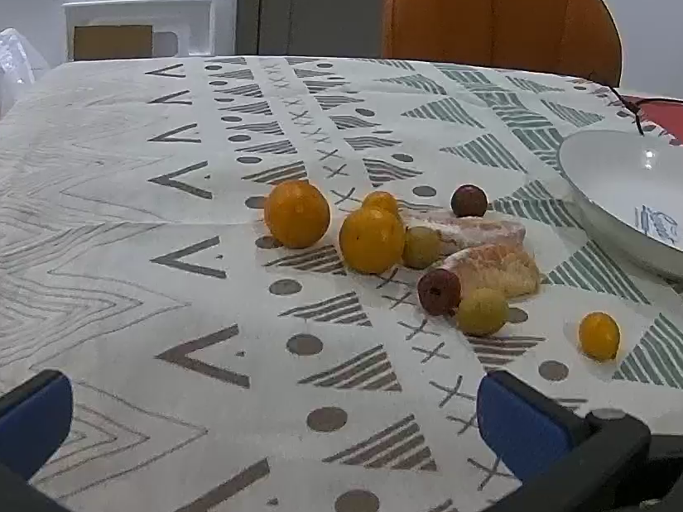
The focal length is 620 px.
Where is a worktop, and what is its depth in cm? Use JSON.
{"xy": [119, 208], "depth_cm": 39.8}
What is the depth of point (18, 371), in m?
0.272
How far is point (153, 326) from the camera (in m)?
0.307
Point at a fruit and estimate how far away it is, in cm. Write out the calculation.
Location: (372, 241)
Edge pixels: (365, 273), (377, 207)
Span in the image = sqrt((377 - 365)^2 + (273 - 207)^2) = 67 px
Real span ≈ 3.9 cm
Depth = focal length * real span / span in the image = 620 * 3.9 / 67 = 36.1 cm
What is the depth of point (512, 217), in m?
0.421
